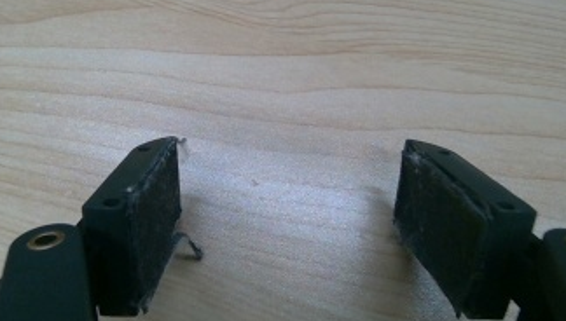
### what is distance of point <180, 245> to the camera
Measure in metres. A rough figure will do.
0.10

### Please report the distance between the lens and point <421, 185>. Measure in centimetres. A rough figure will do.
8

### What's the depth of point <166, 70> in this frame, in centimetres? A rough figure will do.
13

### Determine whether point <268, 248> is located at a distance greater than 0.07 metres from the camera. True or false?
True.

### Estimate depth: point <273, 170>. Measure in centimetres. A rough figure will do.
11

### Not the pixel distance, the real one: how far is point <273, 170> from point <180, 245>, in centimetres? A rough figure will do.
3

